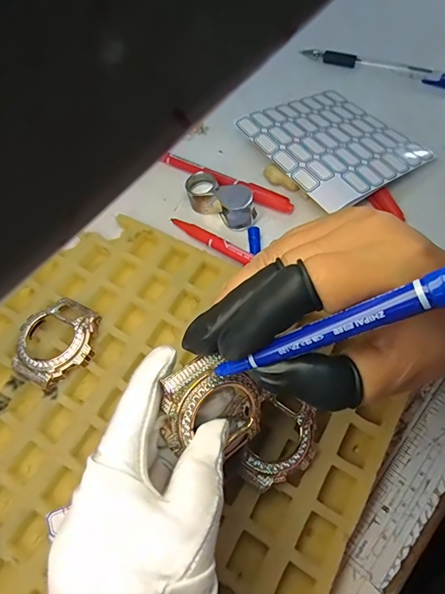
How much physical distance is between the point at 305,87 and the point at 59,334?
0.301 meters

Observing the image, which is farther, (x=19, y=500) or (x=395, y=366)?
(x=19, y=500)

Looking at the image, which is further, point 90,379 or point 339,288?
point 90,379

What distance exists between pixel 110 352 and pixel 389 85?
0.331m

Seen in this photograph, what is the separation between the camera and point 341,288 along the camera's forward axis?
0.130 meters

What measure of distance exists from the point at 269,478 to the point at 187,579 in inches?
3.20

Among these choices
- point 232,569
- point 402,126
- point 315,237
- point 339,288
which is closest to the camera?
point 339,288

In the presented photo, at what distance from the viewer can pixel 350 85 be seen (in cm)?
35.3

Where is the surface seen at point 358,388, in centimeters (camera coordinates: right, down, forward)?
(4.9, 3.3, 14.3)

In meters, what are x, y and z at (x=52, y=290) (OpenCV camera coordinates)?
(-0.118, -0.004, 0.274)

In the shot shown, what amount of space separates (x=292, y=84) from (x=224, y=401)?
311 mm

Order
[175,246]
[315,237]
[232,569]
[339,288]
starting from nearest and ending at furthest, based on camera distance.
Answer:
[339,288] < [315,237] < [232,569] < [175,246]

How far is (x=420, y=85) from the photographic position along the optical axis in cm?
35.0

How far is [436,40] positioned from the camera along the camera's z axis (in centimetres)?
61.9

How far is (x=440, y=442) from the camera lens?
0.226m

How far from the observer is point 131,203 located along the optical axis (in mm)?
319

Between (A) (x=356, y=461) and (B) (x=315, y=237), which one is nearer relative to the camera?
(B) (x=315, y=237)

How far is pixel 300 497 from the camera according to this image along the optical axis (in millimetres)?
208

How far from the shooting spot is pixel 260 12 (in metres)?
0.701

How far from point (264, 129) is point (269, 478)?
0.830ft

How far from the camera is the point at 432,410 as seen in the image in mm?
234

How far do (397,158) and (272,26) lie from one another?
567 mm

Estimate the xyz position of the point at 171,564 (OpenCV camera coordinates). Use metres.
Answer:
(-0.017, 0.089, 0.131)
